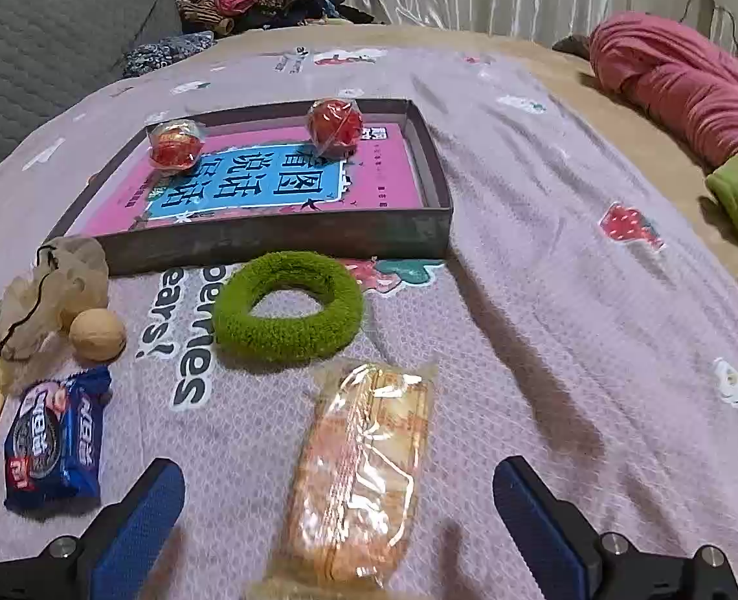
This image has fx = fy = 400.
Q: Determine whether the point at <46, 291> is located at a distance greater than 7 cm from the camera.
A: Yes
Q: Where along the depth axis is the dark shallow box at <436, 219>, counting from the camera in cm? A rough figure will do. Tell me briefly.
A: Around 24 cm.
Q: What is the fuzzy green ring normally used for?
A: It looks like a hair scrunchie, which is normally used to tie back hair.
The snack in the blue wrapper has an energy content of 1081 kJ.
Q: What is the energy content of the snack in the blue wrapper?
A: The snack in the blue wrapper has an energy content of 1081 kJ.
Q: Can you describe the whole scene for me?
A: Several small items are laid out on a light pinkish-purple patterned sheet that looks like bedding. A shallow dark box holds a pink and blue item with Chinese writing and two red wrapped balls, with snacks and other small things in front of it. Folded fabric and clothes are in the background, and two gripper fingers show at the bottom.
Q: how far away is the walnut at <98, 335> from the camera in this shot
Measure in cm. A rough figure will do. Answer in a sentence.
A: Its depth is about 18 cm.
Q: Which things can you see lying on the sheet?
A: There is a shallow dark box with a pink book and two red wrapped balls in it, a fuzzy green ring, a clear-wrapped snack, a blue snack packet, a round tan nut-like ball and a beige mesh item.
